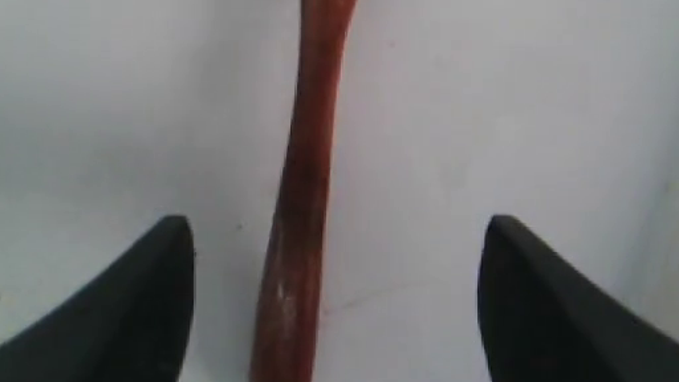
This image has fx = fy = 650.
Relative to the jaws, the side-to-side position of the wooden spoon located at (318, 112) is 0.4 centimetres left.
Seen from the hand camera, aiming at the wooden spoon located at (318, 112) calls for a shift up.
